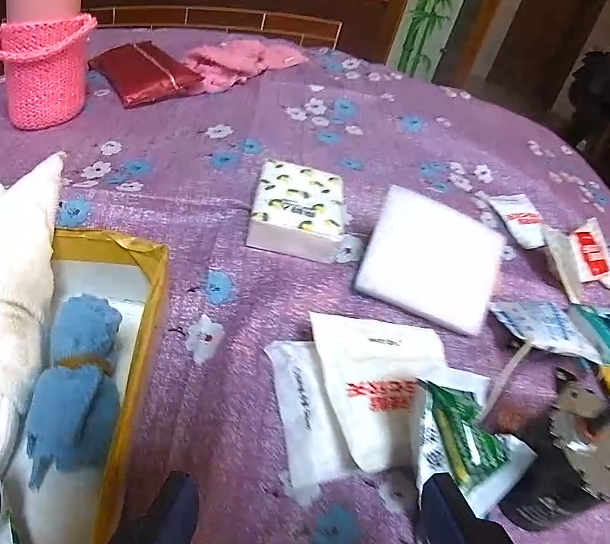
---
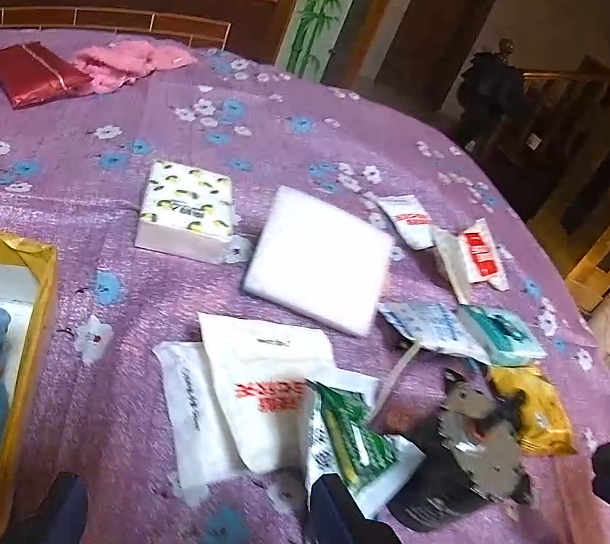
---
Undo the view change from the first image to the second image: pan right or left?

left

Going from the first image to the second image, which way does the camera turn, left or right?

right

